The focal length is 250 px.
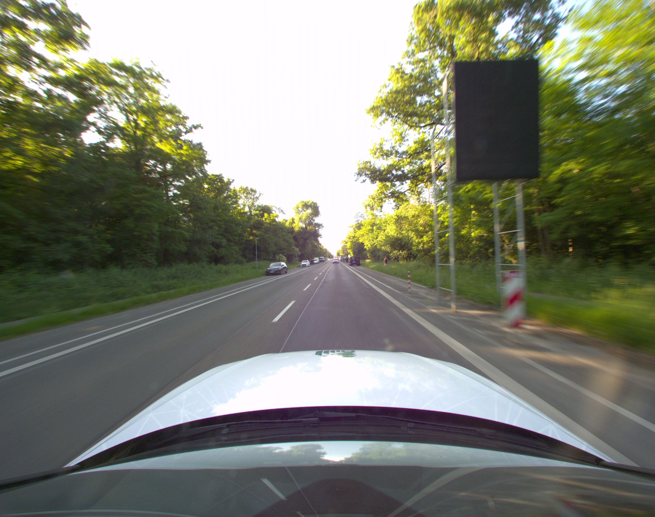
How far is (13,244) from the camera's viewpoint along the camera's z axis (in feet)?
40.0

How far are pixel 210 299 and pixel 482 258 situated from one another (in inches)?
778

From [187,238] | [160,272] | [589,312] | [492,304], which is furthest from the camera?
[187,238]

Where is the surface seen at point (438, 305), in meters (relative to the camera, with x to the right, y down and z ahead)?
(3.29, 1.50, 7.61)

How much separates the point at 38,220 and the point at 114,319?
1439cm

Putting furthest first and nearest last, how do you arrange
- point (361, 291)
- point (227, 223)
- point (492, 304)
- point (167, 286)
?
point (227, 223)
point (167, 286)
point (361, 291)
point (492, 304)

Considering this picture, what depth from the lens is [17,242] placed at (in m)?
12.3

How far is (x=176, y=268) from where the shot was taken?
73.0ft

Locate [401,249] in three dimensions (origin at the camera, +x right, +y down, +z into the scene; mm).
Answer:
(11101, -1241, 39174)

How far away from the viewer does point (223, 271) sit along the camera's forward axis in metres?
27.3

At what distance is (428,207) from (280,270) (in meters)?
18.5

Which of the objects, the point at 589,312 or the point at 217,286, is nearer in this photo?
the point at 589,312

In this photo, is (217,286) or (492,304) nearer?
(492,304)

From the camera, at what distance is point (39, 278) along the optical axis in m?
11.5

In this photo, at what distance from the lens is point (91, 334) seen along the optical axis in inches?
231

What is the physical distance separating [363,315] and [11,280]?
1501 centimetres

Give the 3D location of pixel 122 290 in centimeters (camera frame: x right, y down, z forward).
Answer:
(-1179, 186, 1381)

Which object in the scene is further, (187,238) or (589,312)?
(187,238)

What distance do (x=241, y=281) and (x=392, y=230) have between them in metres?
25.3

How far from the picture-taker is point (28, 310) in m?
9.51

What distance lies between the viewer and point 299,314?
6.76 m

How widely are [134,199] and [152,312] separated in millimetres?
13207

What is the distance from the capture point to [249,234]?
180 ft
